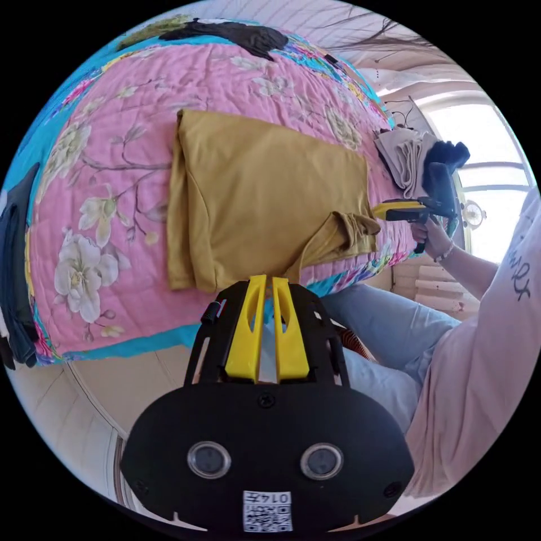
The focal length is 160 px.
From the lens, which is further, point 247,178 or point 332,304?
point 332,304

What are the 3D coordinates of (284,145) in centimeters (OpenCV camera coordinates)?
(2.5, -26.6, 26.1)

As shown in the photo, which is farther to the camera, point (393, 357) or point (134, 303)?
point (393, 357)

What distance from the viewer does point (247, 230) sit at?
0.798ft

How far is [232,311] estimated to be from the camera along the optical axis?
0.286ft

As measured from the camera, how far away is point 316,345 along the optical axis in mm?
71

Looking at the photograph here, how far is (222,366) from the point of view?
0.061 m

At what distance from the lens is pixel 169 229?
18.5 cm

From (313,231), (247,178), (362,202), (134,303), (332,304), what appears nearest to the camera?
(134,303)

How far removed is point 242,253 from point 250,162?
0.531ft

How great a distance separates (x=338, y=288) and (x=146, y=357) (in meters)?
1.001

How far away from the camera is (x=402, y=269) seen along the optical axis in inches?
63.31

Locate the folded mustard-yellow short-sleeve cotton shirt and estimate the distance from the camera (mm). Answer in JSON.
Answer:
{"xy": [264, 197], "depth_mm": 252}

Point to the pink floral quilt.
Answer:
(96, 237)

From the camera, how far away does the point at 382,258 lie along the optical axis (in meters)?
0.500

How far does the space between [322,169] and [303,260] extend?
22.8 centimetres

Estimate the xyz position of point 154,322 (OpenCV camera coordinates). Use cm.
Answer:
(-18.3, 7.3, 20.0)

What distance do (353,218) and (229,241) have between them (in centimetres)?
30.0

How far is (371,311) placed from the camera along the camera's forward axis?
1.434 feet
